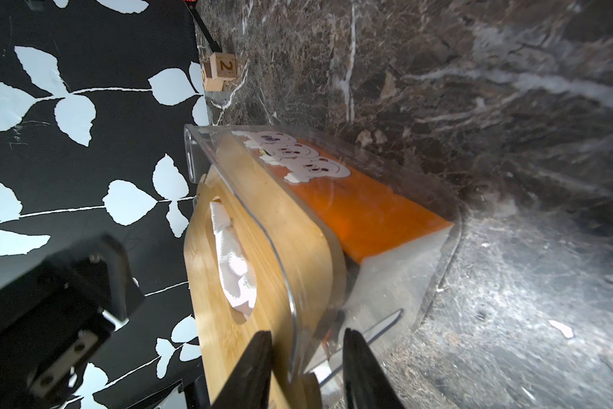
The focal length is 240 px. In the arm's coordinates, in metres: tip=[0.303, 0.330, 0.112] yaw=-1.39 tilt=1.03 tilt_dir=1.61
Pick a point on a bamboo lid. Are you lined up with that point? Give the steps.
Bamboo lid: pixel (280, 224)
Where the gripper would land, going straight down: (362, 309)
Error right in the image ≈ -0.020 m
Error up in the image ≈ 0.038 m
Image right, in the arm's axes = (cos(yaw), sin(yaw)) = (cos(-1.39), sin(-1.39)) = (0.180, -0.984)
Image up, in the arm's axes = (-sin(yaw), cos(yaw)) = (0.984, 0.180)
Move = error right · image right + error up · image up = -0.020 · (0.180, -0.984) + 0.038 · (0.984, 0.180) = (0.034, 0.027) m
Target = tip + move = (0.303, 0.330) + (0.034, 0.027) = (0.337, 0.357) m
Distance to move = √(0.034² + 0.027²) = 0.043 m
Lined up (within 0.02 m)? 0.043 ≥ 0.02, so no
